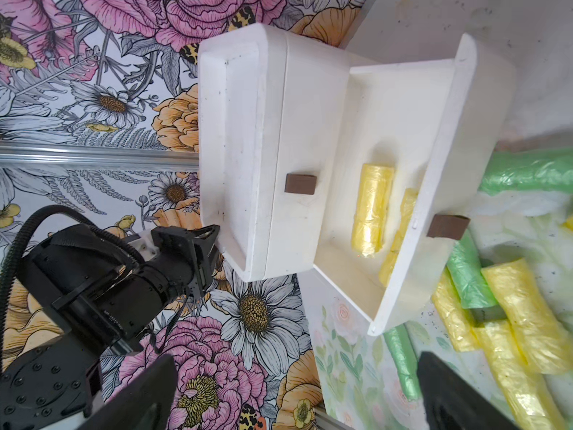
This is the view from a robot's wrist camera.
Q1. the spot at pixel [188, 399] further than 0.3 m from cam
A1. Yes

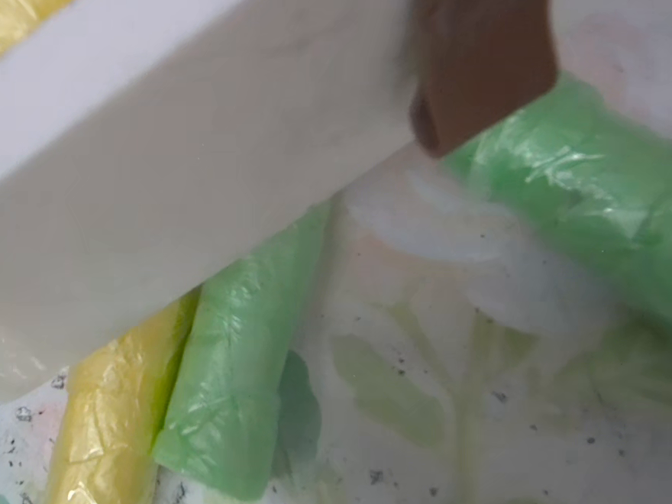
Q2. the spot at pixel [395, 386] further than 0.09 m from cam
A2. Yes

